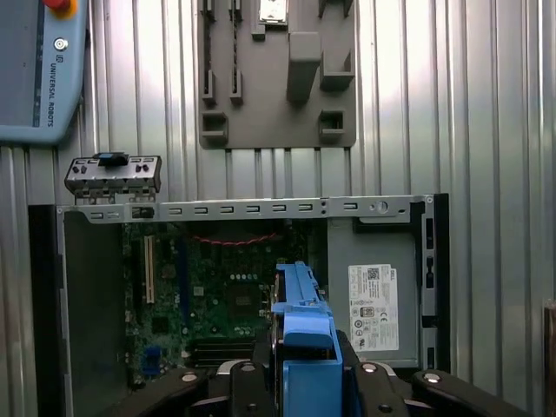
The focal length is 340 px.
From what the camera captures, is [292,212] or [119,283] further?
[119,283]

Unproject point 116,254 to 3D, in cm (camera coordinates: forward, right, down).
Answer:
(43.4, -20.5, 5.3)

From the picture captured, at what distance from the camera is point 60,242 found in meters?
0.300

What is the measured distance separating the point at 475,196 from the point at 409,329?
239 millimetres

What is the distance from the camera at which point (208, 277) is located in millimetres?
452

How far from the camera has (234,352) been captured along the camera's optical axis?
450 millimetres

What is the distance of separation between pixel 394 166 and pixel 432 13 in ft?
0.677

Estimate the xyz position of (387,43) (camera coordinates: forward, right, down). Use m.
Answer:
(0.448, 0.144, -0.222)

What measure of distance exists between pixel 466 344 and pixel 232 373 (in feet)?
1.504

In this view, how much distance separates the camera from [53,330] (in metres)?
0.298

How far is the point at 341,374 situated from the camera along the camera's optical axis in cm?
11.7

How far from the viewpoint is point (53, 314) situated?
297mm

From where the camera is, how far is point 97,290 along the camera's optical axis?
372mm

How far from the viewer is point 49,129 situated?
0.430 m

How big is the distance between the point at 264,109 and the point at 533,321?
454 mm

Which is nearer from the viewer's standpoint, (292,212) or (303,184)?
(292,212)

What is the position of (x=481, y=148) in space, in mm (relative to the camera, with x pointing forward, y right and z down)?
(448, 268, -84)

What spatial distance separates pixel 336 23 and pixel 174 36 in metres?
0.215

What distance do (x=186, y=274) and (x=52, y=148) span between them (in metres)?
0.251

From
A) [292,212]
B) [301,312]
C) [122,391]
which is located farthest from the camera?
[122,391]

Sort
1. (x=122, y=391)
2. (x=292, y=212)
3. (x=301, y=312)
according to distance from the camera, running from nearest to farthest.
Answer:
1. (x=301, y=312)
2. (x=292, y=212)
3. (x=122, y=391)

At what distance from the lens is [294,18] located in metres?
0.435

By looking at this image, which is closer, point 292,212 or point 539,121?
point 292,212
